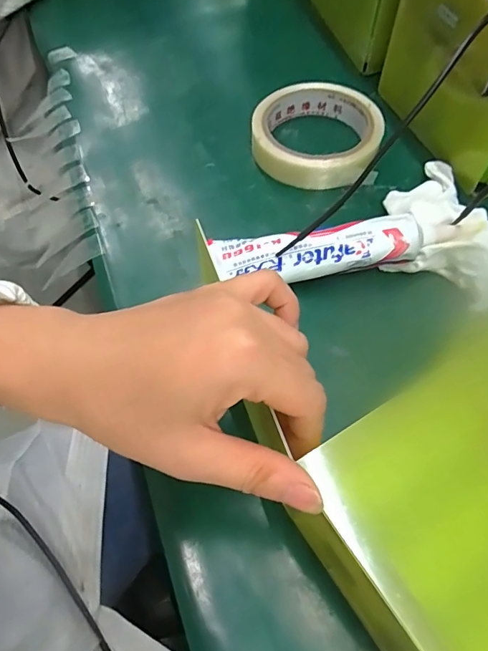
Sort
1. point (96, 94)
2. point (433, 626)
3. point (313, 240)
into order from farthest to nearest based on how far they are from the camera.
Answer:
point (96, 94) > point (313, 240) > point (433, 626)

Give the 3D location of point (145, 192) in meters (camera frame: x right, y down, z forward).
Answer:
(-0.076, -0.102, 0.354)

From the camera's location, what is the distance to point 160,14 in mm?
498

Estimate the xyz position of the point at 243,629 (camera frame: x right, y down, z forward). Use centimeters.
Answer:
(0.0, 14.2, 19.4)

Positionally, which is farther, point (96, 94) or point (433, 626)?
point (96, 94)

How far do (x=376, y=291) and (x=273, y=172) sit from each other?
5.11 inches

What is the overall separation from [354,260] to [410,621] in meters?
0.202

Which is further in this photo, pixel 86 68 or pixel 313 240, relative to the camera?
pixel 86 68

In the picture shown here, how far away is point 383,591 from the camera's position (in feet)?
0.470

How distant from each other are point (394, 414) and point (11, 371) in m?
0.146

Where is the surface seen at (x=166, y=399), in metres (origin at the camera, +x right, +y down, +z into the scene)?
(-0.027, 0.026, 0.151)

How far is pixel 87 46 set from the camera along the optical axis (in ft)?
1.514

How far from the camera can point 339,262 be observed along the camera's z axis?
28.7 centimetres

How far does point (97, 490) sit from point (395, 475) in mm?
317

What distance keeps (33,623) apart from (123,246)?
254mm

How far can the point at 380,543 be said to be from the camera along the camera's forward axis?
15.2cm

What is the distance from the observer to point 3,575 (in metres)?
0.284

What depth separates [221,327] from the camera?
0.157m

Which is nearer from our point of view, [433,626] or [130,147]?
[433,626]

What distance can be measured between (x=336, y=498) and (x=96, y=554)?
29.1cm

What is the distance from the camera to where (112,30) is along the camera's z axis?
480 millimetres

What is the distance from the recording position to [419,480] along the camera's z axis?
6.39 inches

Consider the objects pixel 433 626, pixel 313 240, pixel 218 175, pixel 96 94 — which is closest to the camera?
pixel 433 626
